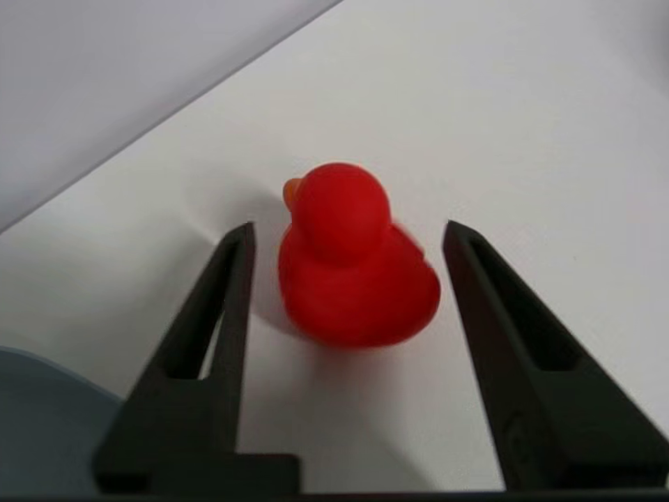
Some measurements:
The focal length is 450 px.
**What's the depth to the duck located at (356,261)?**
Around 13.5cm

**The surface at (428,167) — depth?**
Around 18.3cm

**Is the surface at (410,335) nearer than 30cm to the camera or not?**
Yes

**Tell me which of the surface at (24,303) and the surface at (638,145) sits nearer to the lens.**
The surface at (24,303)

